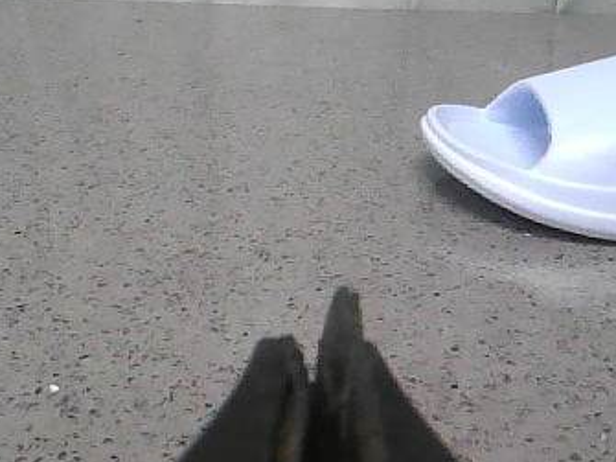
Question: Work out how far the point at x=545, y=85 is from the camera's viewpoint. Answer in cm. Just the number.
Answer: 38.6

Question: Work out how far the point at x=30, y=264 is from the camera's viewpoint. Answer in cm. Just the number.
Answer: 32.9

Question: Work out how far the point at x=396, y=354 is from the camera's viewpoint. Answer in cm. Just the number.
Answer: 28.0

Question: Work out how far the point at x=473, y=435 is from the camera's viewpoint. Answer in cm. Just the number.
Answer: 24.6

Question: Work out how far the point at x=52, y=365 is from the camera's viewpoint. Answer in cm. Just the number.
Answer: 27.3

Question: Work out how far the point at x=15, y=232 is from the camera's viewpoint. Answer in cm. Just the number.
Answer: 35.1

